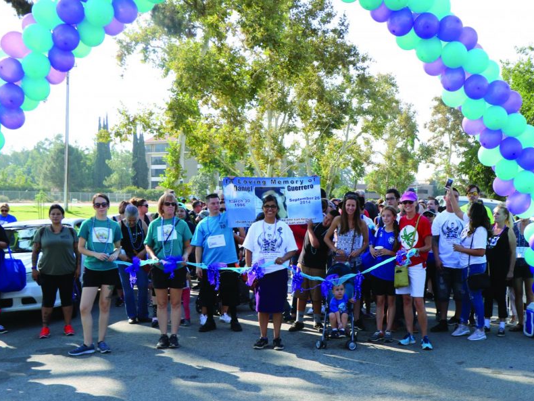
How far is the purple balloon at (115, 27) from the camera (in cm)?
724.6
